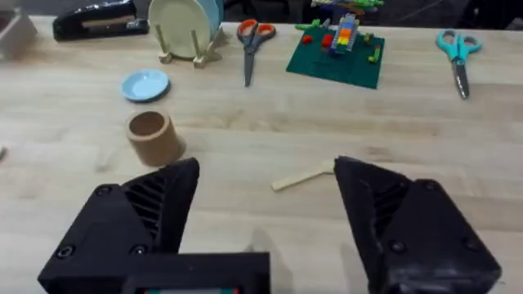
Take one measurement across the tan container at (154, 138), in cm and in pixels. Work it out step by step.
Physical size ≈ 5.8 cm
Edge pixels: (134, 149), (174, 126)
Apparent size = √((174 − 134)² + (149 − 126)²) = 46 px
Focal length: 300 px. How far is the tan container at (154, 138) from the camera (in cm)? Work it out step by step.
Distance from the camera = focal length × physical size / apparent size = 300 × 5.8 / 46 = 37.8 cm
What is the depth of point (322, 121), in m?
0.459
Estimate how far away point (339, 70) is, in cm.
53.0
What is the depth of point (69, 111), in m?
0.485
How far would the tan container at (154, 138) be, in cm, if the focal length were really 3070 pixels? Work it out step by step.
Distance from the camera = focal length × physical size / apparent size = 3070 × 5.8 / 46 = 387.1 cm
